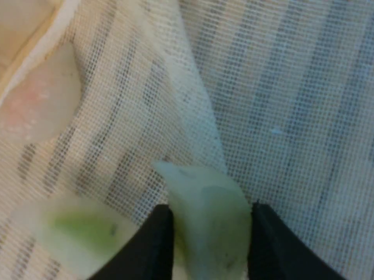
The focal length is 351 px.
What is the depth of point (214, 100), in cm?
11.8
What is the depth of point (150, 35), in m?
0.125
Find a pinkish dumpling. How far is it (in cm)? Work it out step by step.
Position in the image: (38, 105)
Endpoints: (8, 140), (78, 68)
Apparent span = sqrt((78 - 8)**2 + (140 - 68)**2) = 100 px
Physical span ~ 3.7 cm
Depth = focal length * physical span / apparent span = 351 * 3.7 / 100 = 13.0 cm
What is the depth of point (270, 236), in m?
0.092
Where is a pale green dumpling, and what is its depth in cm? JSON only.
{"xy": [201, 190], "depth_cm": 11.5}
